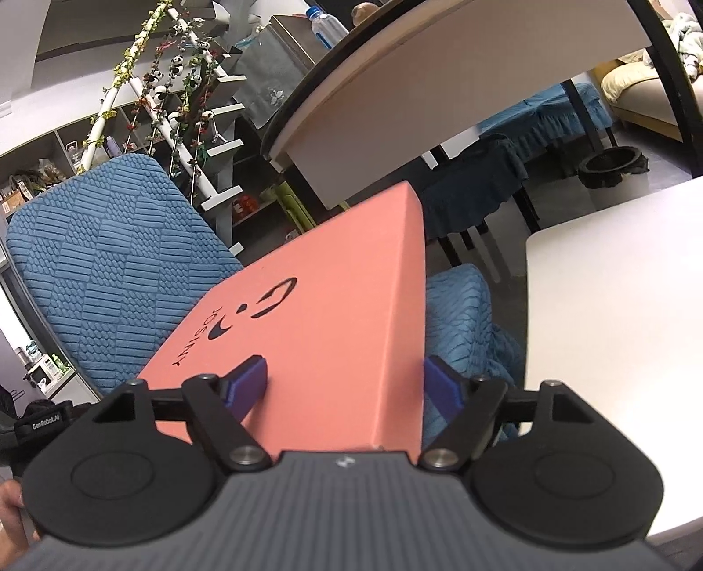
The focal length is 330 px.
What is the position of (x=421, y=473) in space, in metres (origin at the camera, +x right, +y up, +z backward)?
(0.014, -0.035, -0.052)

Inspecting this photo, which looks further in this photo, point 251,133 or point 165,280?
point 251,133

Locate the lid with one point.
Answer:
[334,308]

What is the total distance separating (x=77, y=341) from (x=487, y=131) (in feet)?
6.012

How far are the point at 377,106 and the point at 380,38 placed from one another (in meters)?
0.141

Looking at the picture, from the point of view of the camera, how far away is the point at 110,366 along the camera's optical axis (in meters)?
0.367

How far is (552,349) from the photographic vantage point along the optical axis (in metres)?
0.204

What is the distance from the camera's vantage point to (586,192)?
113.0cm

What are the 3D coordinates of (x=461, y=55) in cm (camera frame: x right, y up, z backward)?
(16.2, 31.7, -35.1)

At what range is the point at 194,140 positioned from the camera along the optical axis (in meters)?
1.276

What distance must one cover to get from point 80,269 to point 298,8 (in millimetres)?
2516

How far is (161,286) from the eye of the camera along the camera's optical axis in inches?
18.78

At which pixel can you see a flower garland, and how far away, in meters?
(186, 96), 1.238 meters

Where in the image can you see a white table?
(615,330)

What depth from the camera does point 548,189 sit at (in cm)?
139.2

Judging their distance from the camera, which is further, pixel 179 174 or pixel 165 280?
pixel 179 174

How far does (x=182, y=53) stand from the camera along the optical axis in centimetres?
132.5

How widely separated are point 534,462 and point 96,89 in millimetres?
2707

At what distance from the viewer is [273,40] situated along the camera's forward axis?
4.949 ft

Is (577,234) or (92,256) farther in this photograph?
(92,256)
